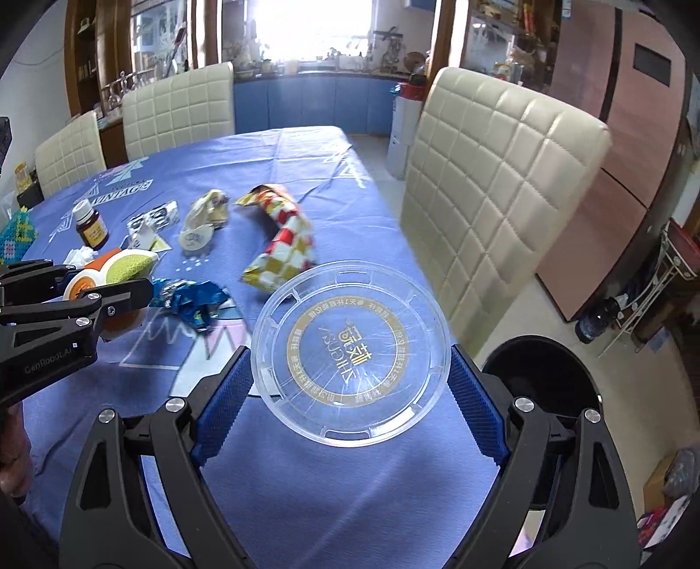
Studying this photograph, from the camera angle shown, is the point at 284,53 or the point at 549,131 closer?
the point at 549,131

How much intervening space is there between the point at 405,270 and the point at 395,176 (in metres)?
2.07

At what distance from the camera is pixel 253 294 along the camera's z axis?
22.0cm

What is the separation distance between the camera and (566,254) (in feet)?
3.59

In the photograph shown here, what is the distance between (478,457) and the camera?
137 mm

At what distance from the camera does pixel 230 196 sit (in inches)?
13.02

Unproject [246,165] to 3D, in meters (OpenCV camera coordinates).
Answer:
(-0.170, -0.193, 0.399)

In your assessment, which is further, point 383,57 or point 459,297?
point 383,57

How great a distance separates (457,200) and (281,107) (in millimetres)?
2829

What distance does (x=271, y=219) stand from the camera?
0.958 feet

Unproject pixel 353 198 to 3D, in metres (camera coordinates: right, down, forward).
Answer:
(0.005, -0.106, 0.334)

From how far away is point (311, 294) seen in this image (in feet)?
0.45

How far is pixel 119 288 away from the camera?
0.11 m

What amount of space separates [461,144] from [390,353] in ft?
1.40

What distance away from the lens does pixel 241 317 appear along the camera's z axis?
20.3 centimetres

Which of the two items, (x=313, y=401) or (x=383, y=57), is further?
(x=383, y=57)

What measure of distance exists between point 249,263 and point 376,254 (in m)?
0.12
